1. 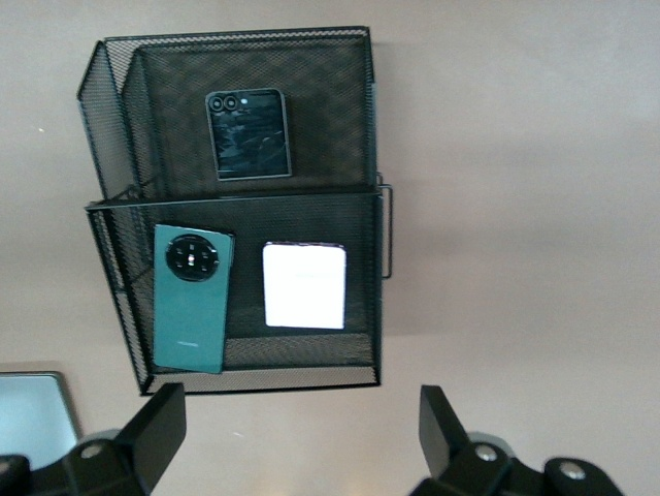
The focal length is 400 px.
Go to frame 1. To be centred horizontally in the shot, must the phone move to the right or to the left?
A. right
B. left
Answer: A
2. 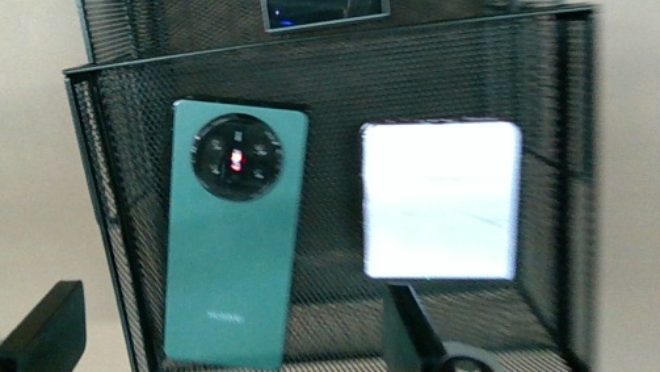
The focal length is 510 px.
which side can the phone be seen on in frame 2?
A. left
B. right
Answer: B
